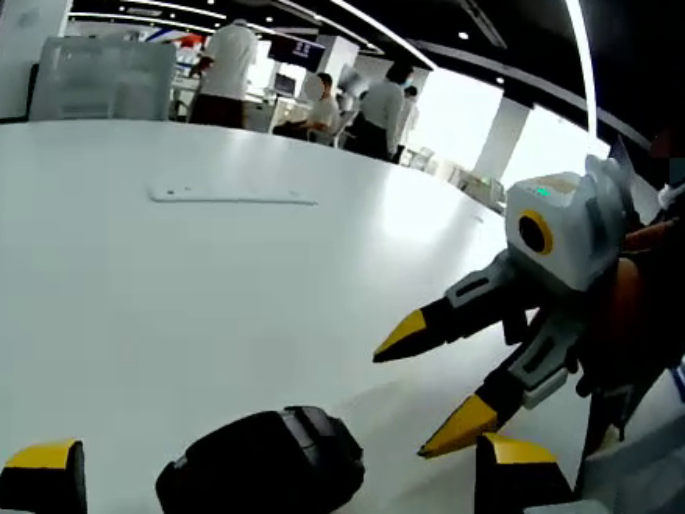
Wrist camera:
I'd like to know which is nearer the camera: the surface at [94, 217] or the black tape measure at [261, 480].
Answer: The black tape measure at [261, 480]
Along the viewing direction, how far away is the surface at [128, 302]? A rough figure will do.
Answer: ~22 cm
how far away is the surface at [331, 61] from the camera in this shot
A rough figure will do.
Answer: ~606 cm
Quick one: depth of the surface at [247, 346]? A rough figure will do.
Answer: ~24 cm
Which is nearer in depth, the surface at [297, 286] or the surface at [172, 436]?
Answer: The surface at [172, 436]
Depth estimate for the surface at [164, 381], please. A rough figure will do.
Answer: ~18 cm
